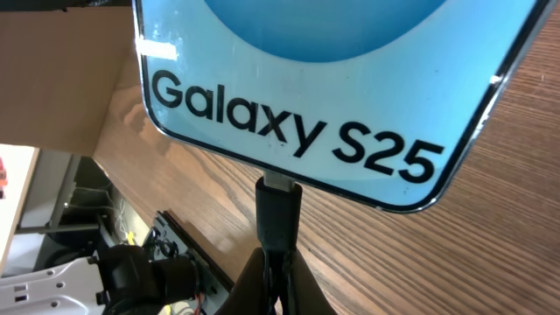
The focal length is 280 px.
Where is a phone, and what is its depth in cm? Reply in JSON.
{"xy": [297, 79], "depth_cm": 5.5}
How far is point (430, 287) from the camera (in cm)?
26.4
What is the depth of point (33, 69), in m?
0.61
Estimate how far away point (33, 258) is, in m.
2.05
